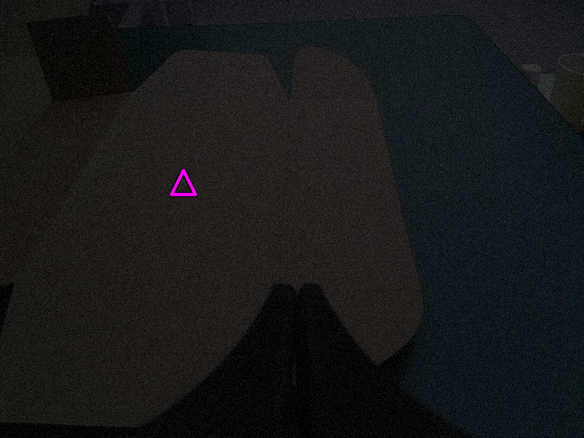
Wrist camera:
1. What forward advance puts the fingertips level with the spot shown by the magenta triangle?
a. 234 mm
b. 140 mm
a
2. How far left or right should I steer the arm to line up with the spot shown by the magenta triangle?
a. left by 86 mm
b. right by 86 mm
a
